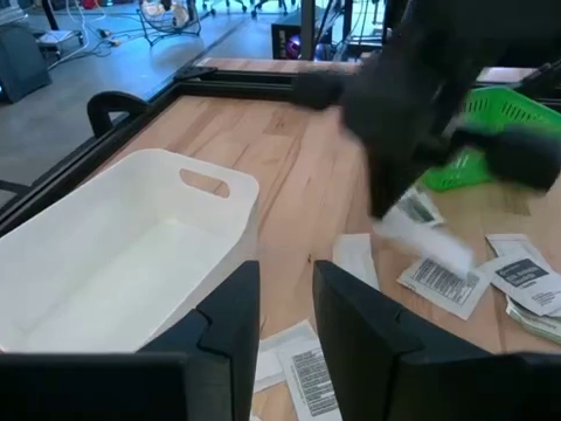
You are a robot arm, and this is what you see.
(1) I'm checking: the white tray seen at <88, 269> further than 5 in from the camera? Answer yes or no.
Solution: Yes
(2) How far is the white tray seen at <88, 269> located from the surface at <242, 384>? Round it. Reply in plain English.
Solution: About 12 in.
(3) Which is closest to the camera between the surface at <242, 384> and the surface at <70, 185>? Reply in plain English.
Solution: The surface at <242, 384> is closest.
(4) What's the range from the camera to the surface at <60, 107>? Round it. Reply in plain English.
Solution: 115 in, roughly.
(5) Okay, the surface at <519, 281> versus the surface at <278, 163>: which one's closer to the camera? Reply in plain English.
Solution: The surface at <519, 281> is nearer the lens.
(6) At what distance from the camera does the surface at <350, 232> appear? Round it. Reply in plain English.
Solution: The depth is 15 in.
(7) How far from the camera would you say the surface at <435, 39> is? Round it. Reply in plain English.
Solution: 7 in.
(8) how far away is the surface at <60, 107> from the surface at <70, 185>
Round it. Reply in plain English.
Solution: Around 119 in.
